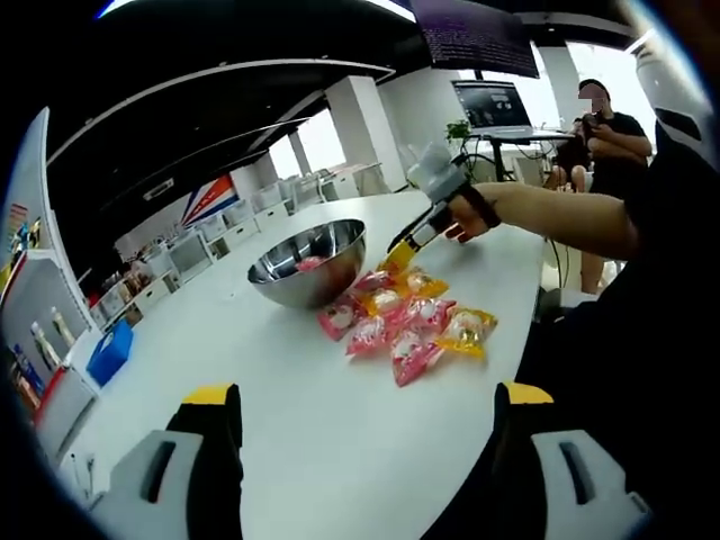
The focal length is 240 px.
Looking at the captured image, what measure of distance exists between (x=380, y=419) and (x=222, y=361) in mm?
276

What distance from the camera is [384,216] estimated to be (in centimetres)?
67.7

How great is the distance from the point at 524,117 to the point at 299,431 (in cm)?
119.6

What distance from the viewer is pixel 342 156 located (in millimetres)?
4952

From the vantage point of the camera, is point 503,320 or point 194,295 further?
point 194,295

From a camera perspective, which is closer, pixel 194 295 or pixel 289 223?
pixel 194 295

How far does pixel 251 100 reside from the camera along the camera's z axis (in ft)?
9.503

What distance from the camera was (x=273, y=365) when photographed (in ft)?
0.902

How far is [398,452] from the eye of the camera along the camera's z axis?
14.5 cm

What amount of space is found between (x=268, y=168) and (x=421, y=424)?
7.037m

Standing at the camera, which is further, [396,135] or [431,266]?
[396,135]

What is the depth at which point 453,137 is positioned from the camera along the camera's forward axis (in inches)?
91.58

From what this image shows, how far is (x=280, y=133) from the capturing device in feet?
17.172

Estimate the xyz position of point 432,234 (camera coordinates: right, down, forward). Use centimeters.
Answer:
(9.2, -5.7, 32.8)

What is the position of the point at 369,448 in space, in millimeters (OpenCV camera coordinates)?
(1, 141, 155)

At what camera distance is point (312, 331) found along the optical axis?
316mm

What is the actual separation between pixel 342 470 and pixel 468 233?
1.180 ft

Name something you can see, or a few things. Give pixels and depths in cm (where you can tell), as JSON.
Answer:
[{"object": "standing person", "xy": [604, 124]}, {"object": "monitor", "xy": [491, 105], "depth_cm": 66.1}]
